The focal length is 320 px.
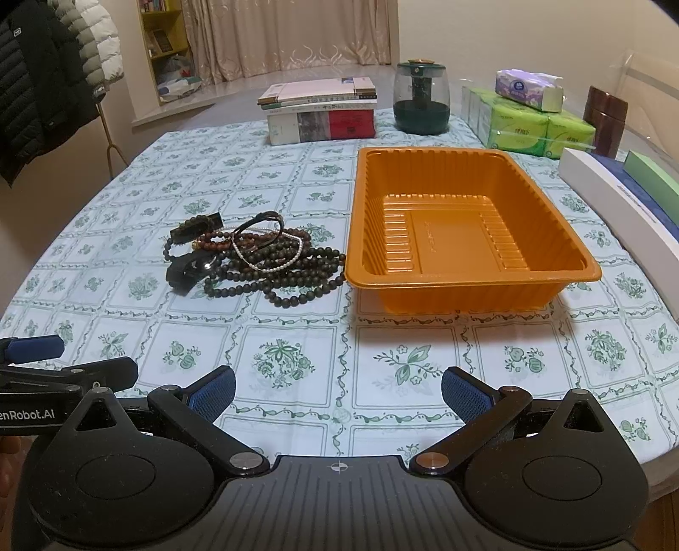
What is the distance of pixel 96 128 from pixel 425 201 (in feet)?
5.788

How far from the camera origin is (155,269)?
0.343 m

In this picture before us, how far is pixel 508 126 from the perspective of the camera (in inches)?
18.88

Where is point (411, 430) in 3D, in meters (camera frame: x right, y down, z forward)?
(0.050, 0.094, 0.200)

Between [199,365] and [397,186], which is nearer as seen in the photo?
[199,365]

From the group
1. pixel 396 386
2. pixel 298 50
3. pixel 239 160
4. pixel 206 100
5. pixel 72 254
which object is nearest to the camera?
pixel 396 386

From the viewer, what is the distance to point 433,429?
0.198 metres

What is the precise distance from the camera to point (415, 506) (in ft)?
0.143

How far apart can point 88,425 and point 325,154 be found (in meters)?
0.542

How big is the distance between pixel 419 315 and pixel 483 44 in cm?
143.6

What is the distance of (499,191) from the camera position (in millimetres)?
362

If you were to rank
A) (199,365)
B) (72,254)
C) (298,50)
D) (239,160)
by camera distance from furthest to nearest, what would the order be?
(298,50) > (239,160) > (72,254) > (199,365)

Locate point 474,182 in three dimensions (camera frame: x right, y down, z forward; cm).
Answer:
(18.2, -15.0, 38.2)

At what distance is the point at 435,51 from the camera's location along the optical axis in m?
1.038

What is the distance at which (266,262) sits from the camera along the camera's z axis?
31.1 centimetres

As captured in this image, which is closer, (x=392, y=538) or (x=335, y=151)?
(x=392, y=538)

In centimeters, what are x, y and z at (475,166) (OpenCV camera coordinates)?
(17.9, -16.8, 36.7)

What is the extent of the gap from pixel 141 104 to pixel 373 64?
1.441 m

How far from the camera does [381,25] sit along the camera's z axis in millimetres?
1403

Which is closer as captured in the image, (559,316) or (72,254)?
(559,316)

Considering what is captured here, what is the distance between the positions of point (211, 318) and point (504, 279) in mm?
256

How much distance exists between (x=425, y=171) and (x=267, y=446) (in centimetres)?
36.2

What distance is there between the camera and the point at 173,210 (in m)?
0.440
